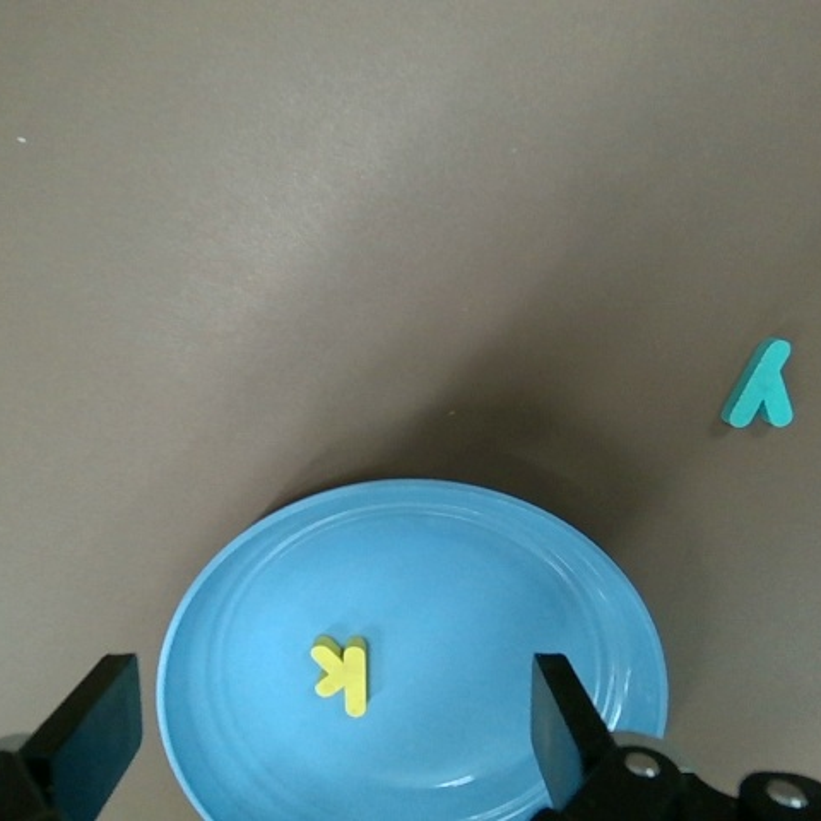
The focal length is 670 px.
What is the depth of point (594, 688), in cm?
26.6
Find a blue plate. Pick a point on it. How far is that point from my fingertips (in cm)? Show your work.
Where the fingertips would meet: pixel (338, 668), depth ≈ 16.4 cm
Blue plate: pixel (460, 580), depth ≈ 26.0 cm
Forward = object depth - fingertip depth = 26.0 - 16.4 = 9.6 cm
Right of the fingertips ≈ 4.2 cm
Down from the fingertips ≈ 0.1 cm
Straight-line distance = √(forward² + right² + down²) = √(9.6² + 4.2² + 0.1²) = 10.5 cm
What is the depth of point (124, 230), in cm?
23.7
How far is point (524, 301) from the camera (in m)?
0.24
